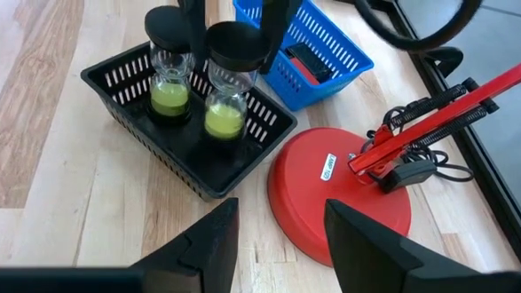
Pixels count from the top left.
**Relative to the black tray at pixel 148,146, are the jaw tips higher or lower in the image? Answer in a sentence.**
The jaw tips are lower in the image.

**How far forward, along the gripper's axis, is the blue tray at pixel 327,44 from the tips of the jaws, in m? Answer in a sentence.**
Only counting the approach direction, the blue tray at pixel 327,44 is forward of the fingertip plane by 0.316 m.

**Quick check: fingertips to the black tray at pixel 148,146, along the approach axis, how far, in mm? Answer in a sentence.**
Along the gripper's pointing direction, the black tray at pixel 148,146 lies ahead of the fingertips by 154 mm.

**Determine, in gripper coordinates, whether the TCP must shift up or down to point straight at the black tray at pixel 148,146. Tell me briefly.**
It's down.

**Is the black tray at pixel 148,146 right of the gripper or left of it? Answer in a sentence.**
Horizontally, the black tray at pixel 148,146 is offset from the gripper to the left.

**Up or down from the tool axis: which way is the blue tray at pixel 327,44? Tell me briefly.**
Move up.

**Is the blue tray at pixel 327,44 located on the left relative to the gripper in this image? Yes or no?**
No.

